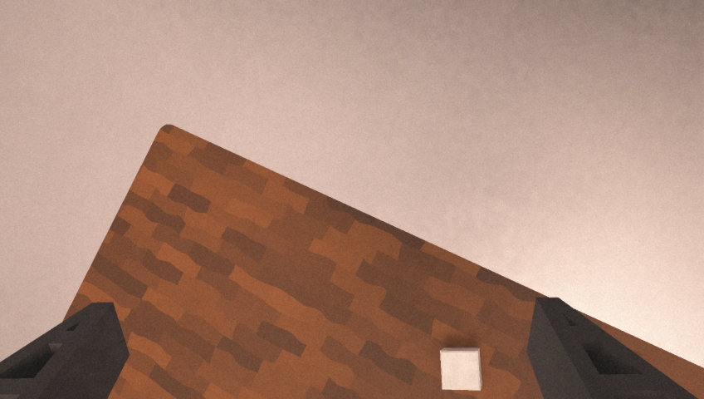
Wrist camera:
<question>how far the block at (461, 368) from gripper fingers
1: 37.1 centimeters
2: 59.7 centimeters
3: 96.1 centimeters
4: 23.0 centimeters</question>
<answer>4</answer>
<question>Between the surface at (627, 14) and the surface at (496, 256), which lies closer to the gripper fingers?
1: the surface at (496, 256)
2: the surface at (627, 14)</question>
<answer>1</answer>
<question>How much space is there between your fingertips and the surface at (488, 18)?
1: 33.5 centimeters
2: 19.8 centimeters
3: 56.9 centimeters
4: 96.7 centimeters</question>
<answer>1</answer>
